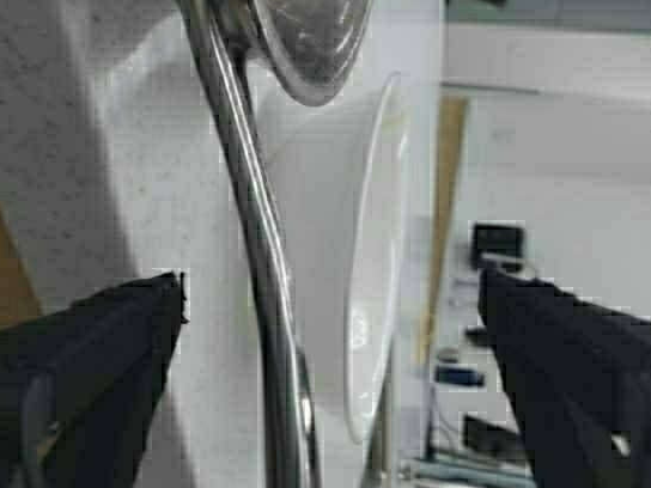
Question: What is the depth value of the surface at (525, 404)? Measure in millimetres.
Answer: 115

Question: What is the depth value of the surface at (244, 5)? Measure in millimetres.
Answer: 170

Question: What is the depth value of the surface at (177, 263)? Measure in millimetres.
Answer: 259

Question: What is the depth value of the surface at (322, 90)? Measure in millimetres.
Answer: 249

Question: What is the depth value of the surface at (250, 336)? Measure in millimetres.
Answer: 346

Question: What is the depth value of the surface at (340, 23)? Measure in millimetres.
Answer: 273

